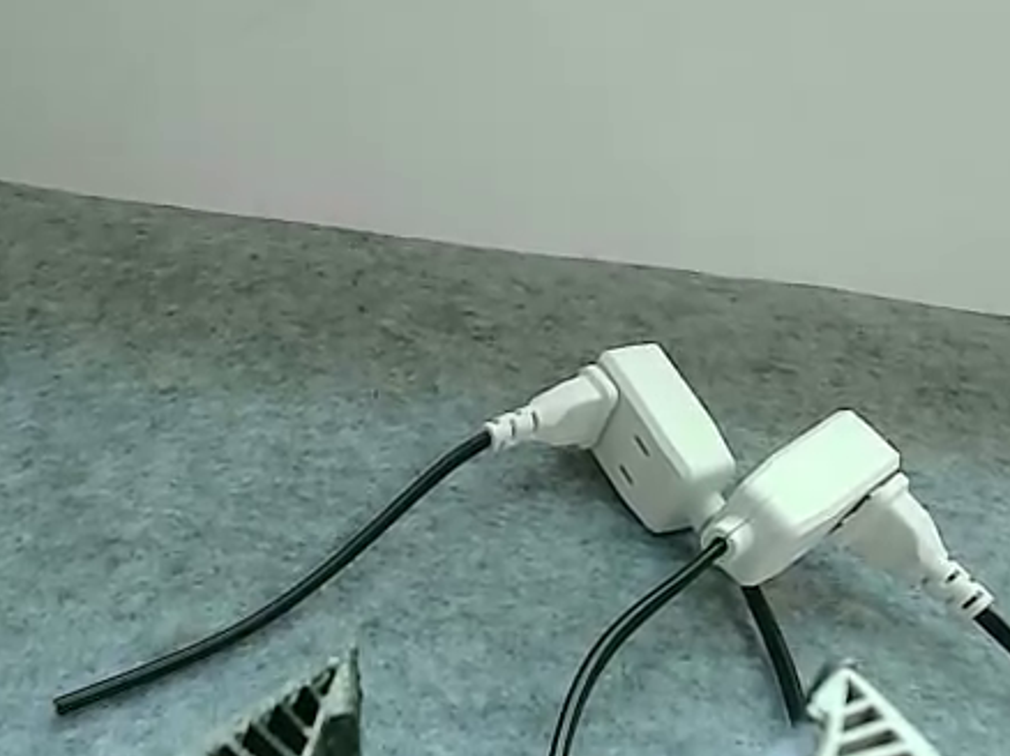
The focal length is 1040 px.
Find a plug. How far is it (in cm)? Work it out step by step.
Position in the image: (803, 492)
Endpoints: (765, 461), (829, 530)
Apparent size = sqrt((829 - 765)^2 + (530 - 461)^2) = 94 px
True size: about 2.2 cm
Depth = focal length * true size / apparent size = 1040 * 2.2 / 94 = 24.3 cm
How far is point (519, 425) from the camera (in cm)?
27.6
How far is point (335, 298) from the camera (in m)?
0.35
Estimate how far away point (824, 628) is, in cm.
26.6
